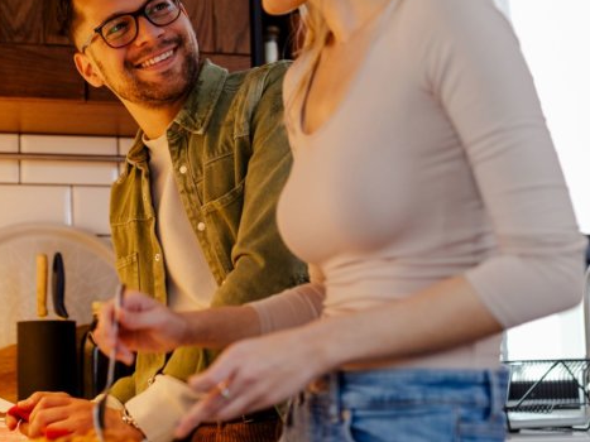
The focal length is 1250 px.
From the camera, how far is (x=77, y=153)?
8.20 ft

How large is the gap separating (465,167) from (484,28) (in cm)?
12

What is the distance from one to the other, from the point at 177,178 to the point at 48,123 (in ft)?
2.24

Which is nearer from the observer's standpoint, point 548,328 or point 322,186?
point 322,186

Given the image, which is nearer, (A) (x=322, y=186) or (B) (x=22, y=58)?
(A) (x=322, y=186)

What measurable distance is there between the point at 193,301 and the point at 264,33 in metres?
0.75

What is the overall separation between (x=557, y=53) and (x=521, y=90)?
6.66 feet

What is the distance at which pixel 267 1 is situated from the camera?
4.07ft

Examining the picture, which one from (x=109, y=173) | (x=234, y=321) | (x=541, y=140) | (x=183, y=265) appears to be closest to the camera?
(x=541, y=140)

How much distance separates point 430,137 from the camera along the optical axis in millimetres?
1035

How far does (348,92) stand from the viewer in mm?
1073

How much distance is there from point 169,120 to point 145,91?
0.19 ft

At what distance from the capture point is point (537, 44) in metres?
2.95

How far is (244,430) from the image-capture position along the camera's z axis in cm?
164

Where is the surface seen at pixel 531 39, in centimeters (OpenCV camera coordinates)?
(54, -42, 295)

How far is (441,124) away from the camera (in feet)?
3.40

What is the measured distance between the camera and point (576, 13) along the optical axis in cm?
298

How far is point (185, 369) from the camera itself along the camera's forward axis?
159 cm

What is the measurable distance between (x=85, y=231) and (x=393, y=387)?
1526 mm

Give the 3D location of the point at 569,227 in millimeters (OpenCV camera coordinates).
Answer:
(209, 5, 988)

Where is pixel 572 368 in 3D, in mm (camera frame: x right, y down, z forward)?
(543, 290, 2527)

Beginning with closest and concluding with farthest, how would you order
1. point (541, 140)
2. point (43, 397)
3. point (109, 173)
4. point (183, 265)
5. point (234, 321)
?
point (541, 140) < point (234, 321) < point (43, 397) < point (183, 265) < point (109, 173)

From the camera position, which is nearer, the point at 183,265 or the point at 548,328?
the point at 183,265
